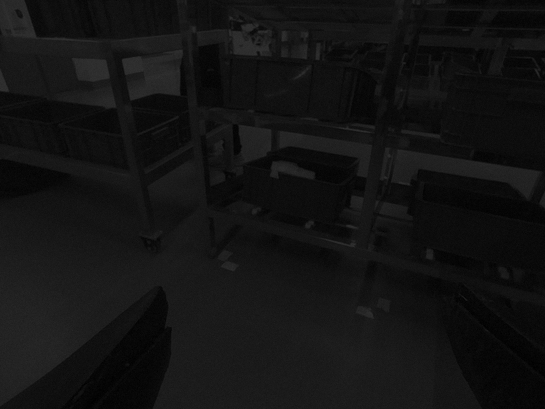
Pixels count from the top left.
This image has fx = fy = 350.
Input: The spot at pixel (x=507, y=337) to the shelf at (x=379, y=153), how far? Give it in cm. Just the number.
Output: 98.7
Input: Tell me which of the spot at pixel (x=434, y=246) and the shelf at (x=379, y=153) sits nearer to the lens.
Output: shelf at (x=379, y=153)
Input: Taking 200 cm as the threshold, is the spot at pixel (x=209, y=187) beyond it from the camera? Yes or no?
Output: No
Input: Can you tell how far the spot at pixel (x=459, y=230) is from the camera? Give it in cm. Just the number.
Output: 115.4
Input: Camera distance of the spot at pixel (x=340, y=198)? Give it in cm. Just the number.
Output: 131.4
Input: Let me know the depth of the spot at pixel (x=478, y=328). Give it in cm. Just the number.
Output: 8.7
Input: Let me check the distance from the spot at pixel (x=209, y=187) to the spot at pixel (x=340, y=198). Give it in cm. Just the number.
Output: 52.1
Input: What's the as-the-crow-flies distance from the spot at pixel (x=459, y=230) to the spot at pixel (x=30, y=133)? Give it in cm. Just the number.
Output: 184.5
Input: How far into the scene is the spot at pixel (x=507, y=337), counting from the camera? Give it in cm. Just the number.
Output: 7.8
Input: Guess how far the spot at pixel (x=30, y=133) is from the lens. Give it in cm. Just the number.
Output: 157.1
